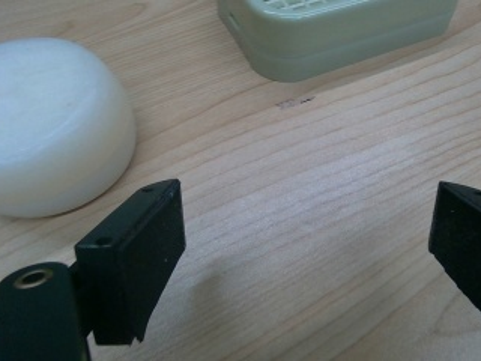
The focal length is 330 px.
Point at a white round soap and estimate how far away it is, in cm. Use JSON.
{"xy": [45, 125], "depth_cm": 10.3}
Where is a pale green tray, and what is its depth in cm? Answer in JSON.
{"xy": [302, 38], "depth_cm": 14.7}
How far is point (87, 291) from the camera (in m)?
0.06
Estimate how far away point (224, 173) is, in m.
0.14
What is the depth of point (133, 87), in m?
0.16
